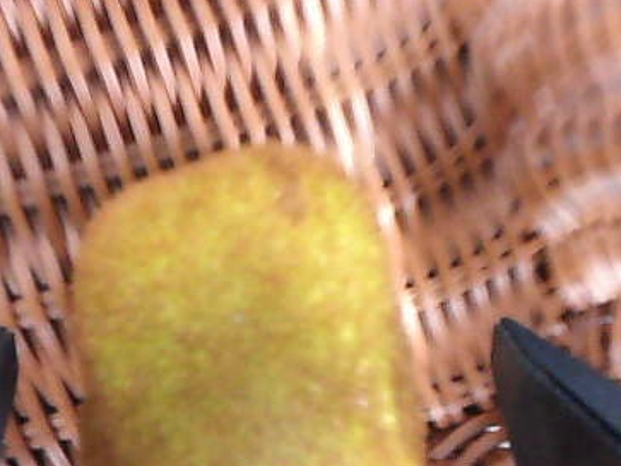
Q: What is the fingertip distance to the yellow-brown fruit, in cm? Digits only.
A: 1.5
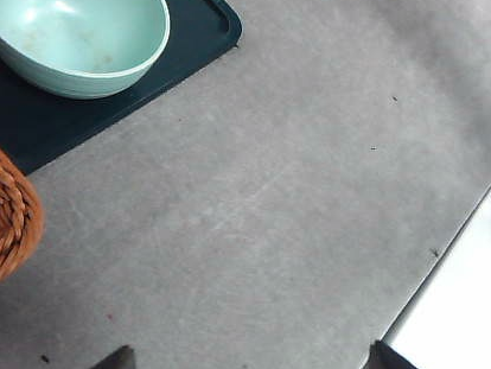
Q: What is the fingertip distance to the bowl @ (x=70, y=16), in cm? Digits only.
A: 36.1
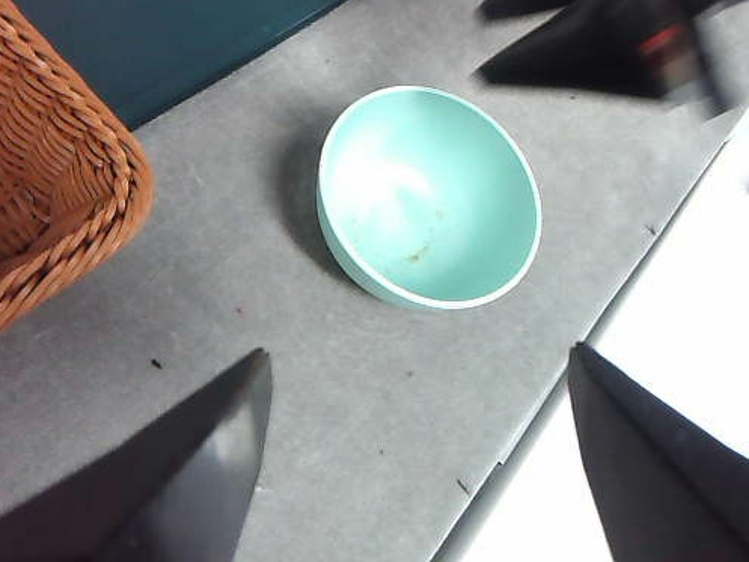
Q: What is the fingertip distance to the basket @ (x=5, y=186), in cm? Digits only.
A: 26.0
